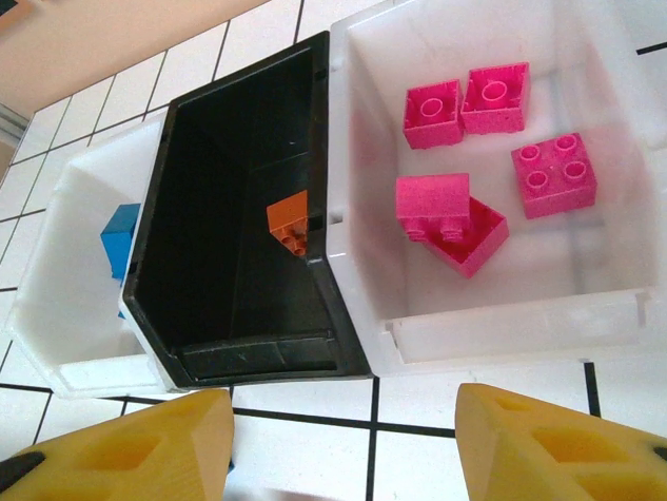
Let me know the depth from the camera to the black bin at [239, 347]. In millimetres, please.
214 mm.

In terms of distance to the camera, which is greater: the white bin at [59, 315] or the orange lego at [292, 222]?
The white bin.

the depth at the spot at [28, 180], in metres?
0.554 m.

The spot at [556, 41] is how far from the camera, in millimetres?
218 mm.

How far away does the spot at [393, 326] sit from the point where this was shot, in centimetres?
17.7 cm.

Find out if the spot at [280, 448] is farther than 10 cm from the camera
Yep.

